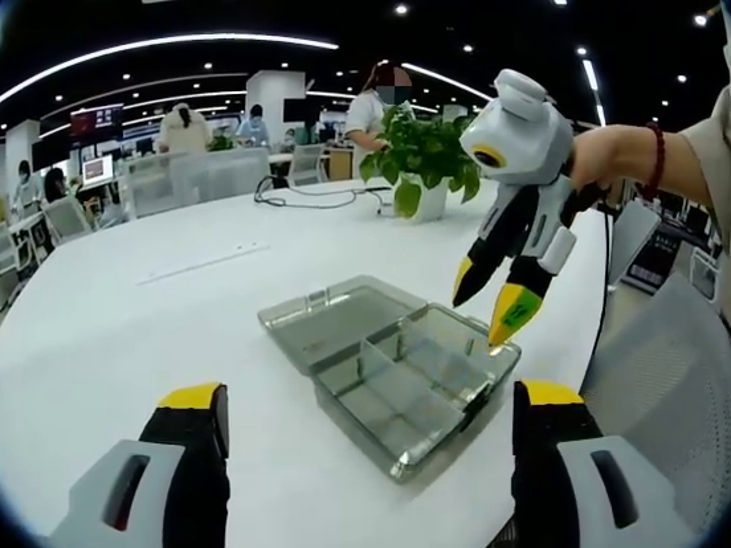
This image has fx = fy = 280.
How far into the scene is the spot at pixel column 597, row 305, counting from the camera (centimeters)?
37.0 centimeters

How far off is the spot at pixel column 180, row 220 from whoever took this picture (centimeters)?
74.3 centimeters

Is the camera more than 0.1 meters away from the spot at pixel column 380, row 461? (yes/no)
Yes

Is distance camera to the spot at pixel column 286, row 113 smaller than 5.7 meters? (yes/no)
Yes

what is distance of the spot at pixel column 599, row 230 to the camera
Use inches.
32.7 inches

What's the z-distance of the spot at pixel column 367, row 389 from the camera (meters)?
0.250 meters

